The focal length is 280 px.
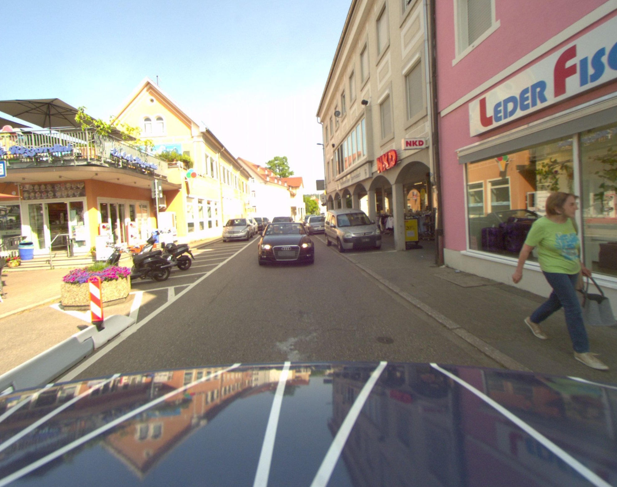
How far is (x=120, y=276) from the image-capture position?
5.68 metres

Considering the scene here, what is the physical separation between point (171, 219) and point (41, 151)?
705cm

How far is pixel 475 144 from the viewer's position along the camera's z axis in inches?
235

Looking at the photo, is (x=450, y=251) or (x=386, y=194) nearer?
(x=450, y=251)

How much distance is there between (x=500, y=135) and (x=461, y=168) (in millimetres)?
1174

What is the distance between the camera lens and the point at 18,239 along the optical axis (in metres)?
10.8

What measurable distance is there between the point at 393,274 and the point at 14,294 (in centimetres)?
999

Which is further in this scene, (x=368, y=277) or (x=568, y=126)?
(x=368, y=277)

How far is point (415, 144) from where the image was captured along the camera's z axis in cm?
777

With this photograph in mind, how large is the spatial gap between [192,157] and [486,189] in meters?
20.0

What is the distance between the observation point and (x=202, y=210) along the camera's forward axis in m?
21.4

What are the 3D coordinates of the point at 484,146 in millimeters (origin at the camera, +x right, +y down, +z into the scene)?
(3494, -1967, 5830)

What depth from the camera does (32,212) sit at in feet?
34.9

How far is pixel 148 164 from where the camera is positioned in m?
13.9

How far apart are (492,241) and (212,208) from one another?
70.3 ft

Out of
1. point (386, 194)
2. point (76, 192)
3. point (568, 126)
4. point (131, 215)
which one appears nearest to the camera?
point (568, 126)

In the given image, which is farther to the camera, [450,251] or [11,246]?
[11,246]

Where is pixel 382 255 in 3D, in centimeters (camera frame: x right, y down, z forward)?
(276, 41, 1107)

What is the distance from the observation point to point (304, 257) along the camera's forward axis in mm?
9060

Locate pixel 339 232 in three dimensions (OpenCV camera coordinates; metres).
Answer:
(1.22, -0.47, 11.60)

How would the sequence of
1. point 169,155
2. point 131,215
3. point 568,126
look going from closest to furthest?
1. point 568,126
2. point 131,215
3. point 169,155

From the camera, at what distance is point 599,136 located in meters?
3.69

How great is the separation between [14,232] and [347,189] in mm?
16580
